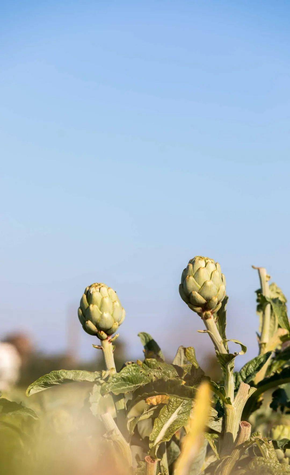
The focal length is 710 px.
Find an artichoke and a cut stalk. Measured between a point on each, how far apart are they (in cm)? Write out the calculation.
Artichoke: at (203, 286), depth ≈ 110.0 cm
Cut stalk: at (235, 417), depth ≈ 107.9 cm
Gap across the image ≈ 20.3 cm
Depth gap = 110.0 − 107.9 = 2.1 cm
Distance = √(gap across the image² + depth gap²) = √(20.3² + 2.1²) = 20.4 cm
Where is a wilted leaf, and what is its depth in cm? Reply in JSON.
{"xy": [62, 379], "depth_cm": 105.2}
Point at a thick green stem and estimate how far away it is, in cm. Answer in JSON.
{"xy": [116, 398], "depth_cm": 108.2}
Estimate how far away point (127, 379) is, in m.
1.022
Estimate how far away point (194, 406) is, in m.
1.081
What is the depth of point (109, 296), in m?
1.110
